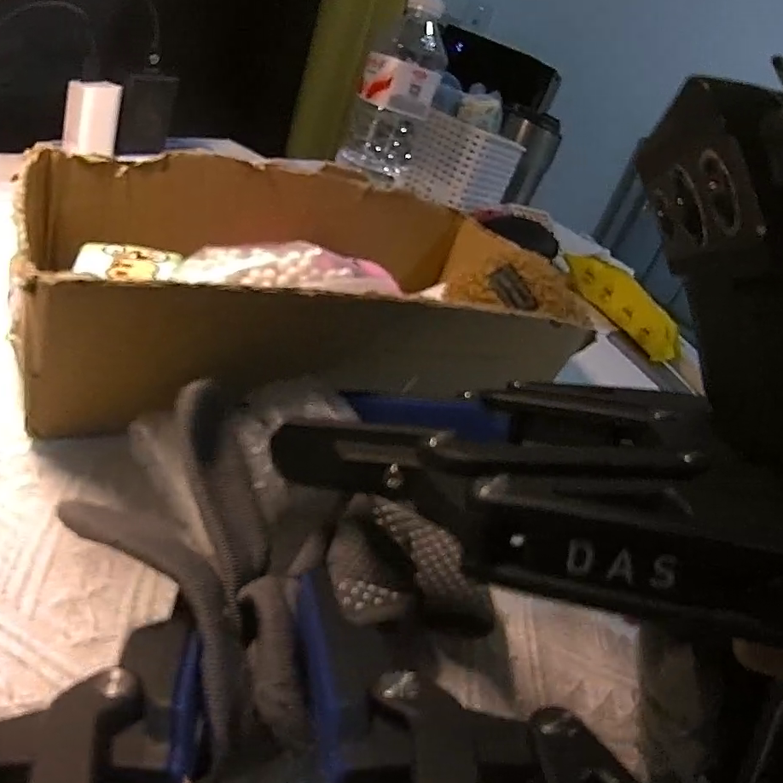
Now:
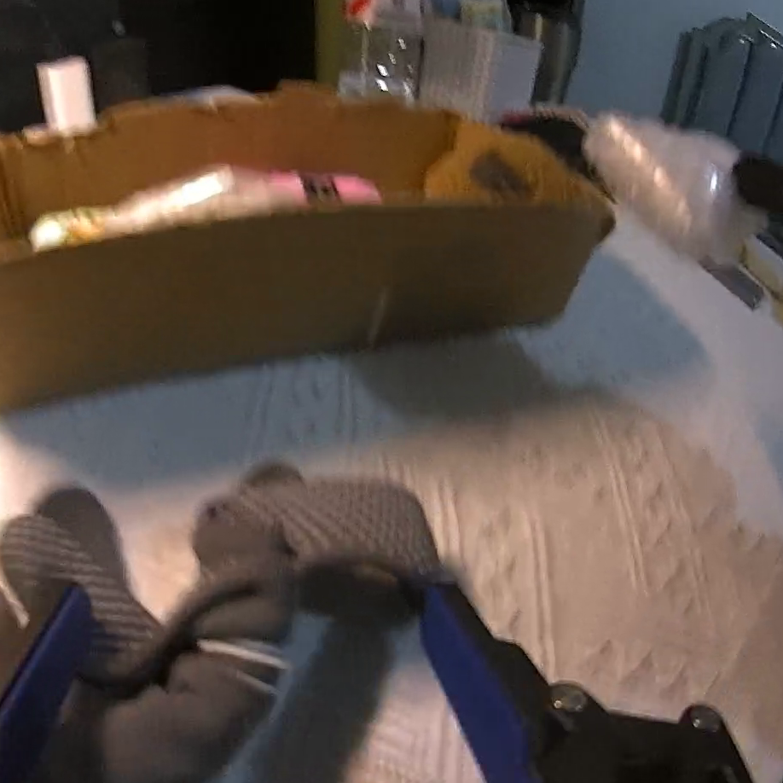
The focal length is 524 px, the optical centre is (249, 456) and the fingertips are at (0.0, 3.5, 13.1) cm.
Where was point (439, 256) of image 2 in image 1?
[463, 353]
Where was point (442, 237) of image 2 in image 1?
[471, 338]
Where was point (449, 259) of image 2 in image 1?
[469, 356]
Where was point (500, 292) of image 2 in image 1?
[499, 392]
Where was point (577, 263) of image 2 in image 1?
[557, 369]
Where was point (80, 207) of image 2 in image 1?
[114, 236]
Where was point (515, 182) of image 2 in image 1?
[526, 295]
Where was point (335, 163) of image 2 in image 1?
[353, 242]
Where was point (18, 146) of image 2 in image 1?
[71, 159]
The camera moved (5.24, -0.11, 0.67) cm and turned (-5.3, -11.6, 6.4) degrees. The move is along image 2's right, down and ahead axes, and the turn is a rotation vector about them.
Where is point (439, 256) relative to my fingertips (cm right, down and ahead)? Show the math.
In image 1: (463, 353)
Lens distortion: significant, but it mostly cancels in the depth
Without the rotation = (463, 353) rotated by (5.3, 11.6, -6.4) degrees = (590, 253)
Shift in x = 590 - 439 = 151 px
Pixels from centre = 590 - 249 = 341 px
Depth = (focal length · move right - pixels from centre · move ahead) / shift = (524 · 5.24 - 341 · 0.67) / 151 = (2745.76 - 228.47) / 151 = 2517.29 / 151 = 16.7 cm
Right of the camera ≈ 6.7 cm
Down from the camera ≈ -7.1 cm
Offset = (right, down, depth) - fingertips = (6.7, -7.1, 16.7) - (0.0, 3.5, 13.1) = (6.7, -10.6, 3.6) cm
Between the fingers? no
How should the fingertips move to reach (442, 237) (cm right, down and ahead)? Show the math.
In image 1: (471, 338)
Lens distortion: significant, but it mostly cancels in the depth
Without the rotation = (471, 338) rotated by (5.3, 11.6, -6.4) degrees = (599, 234)
Shift in x = 599 - 442 = 157 px
Pixels from centre = 599 - 249 = 350 px
Depth = (focal length · move right - pixels from centre · move ahead) / shift = (524 · 5.24 - 350 · 0.67) / 157 = (2745.76 - 234.5) / 157 = 2511.26 / 157 = 16.0 cm
Right of the camera ≈ 6.7 cm
Down from the camera ≈ -7.6 cm
Offset = (right, down, depth) - fingertips = (6.7, -7.6, 16.0) - (0.0, 3.5, 13.1) = (6.7, -11.1, 2.9) cm
Between the fingers? no
